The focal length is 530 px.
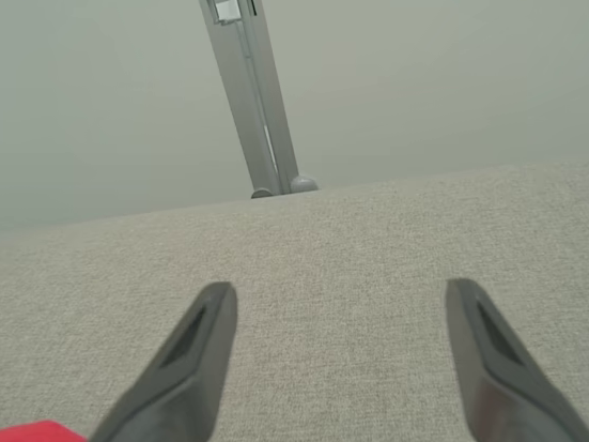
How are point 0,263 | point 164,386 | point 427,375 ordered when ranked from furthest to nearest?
point 0,263 > point 427,375 > point 164,386

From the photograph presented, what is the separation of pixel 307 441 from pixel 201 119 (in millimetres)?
550

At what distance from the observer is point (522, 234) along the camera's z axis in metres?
0.323

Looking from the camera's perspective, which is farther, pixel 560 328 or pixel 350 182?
pixel 350 182

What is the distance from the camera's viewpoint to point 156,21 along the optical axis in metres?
0.650

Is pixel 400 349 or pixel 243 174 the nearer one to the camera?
pixel 400 349

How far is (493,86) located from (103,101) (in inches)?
19.43

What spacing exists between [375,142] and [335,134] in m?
0.055

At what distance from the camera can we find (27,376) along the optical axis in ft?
0.972

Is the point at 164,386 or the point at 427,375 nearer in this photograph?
the point at 164,386

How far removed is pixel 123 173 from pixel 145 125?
0.274 ft

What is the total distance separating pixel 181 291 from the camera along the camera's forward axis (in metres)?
0.337

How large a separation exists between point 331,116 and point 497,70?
0.208 m

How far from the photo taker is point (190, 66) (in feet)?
2.213

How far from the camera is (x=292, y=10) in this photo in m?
0.632

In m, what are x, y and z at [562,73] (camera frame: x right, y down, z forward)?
(0.316, -0.173, 0.612)

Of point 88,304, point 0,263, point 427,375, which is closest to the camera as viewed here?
point 427,375

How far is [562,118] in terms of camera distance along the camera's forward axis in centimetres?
63.8

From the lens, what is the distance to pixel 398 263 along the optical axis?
321 mm

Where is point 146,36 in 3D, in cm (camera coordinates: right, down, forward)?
(-17.7, -22.2, 66.1)

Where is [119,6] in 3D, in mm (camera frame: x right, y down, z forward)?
(-205, -252, 646)

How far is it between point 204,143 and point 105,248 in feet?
1.096

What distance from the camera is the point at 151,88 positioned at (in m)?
0.693
